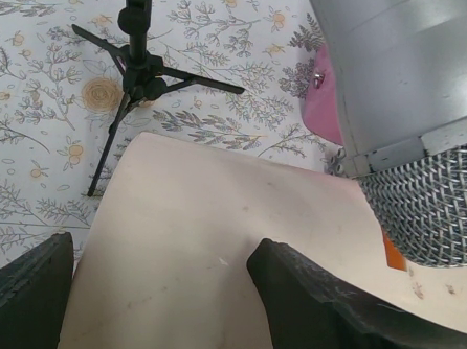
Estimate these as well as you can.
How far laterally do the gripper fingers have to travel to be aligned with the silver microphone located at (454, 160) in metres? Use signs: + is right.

+0.061

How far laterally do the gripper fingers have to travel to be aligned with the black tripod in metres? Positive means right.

-0.030

